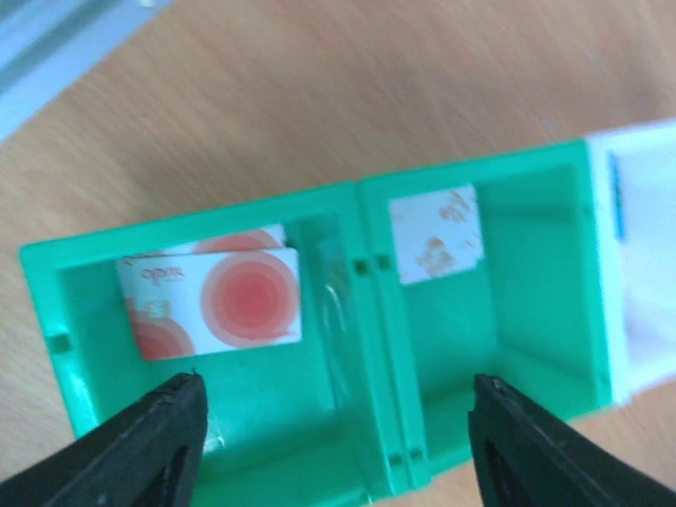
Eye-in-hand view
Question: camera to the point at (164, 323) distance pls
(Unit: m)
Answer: 0.216

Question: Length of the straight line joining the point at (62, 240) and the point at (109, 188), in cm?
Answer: 8.1

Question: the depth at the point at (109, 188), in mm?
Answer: 208

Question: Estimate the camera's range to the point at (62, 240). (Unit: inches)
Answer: 5.3

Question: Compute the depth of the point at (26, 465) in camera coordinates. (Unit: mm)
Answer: 210

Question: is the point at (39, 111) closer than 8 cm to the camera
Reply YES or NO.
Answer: NO

